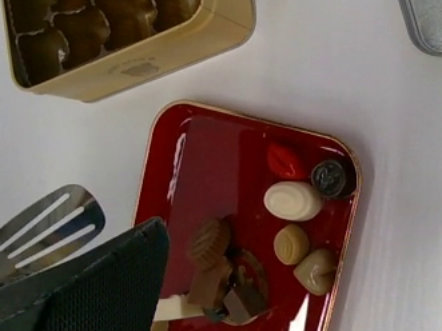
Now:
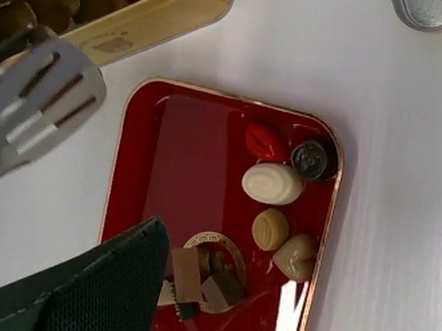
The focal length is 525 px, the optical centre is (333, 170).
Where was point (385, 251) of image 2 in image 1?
[401, 265]
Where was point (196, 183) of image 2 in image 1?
[220, 200]
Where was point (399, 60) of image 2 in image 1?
[414, 83]
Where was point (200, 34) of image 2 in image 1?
[223, 58]
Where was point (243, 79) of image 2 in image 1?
[264, 101]
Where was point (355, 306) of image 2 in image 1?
[373, 318]
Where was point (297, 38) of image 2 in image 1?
[315, 62]
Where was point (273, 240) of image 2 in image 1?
[293, 255]
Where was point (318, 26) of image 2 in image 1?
[336, 50]
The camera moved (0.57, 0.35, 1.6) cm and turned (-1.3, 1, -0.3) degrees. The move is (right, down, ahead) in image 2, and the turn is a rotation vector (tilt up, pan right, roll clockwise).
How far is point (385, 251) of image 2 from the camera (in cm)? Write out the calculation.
Same point in image 1: (401, 265)
Lens distortion: small
With the camera's turn undone = (401, 265) rotated by (1.3, -1, 0.3) degrees = (391, 253)
Shift in x = 391 − 385 = 6 px, too small to triangulate
Depth by eye ≈ 31.0 cm
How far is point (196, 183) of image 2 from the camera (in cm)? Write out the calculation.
Same point in image 1: (220, 200)
Lens distortion: small
With the camera's turn undone = (220, 200) rotated by (1.3, -1, 0.3) degrees = (210, 188)
Shift in x = 210 − 196 = 14 px
Pixels from centre = 210 − 333 = -123 px
Depth = (focal length × move right − pixels from centre × move ahead) / shift = (525 × 0.57 − (-123) × 1.6) / 14 = (299.25 − (-196.8)) / 14 = 496.05 / 14 = 35.4 cm
